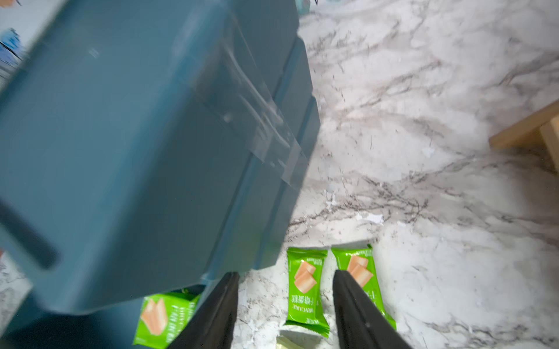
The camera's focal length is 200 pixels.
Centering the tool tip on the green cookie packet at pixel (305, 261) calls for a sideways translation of 1.2 inches right.
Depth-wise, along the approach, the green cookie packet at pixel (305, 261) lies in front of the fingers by 4.3 inches.
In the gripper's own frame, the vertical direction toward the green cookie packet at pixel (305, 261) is down.
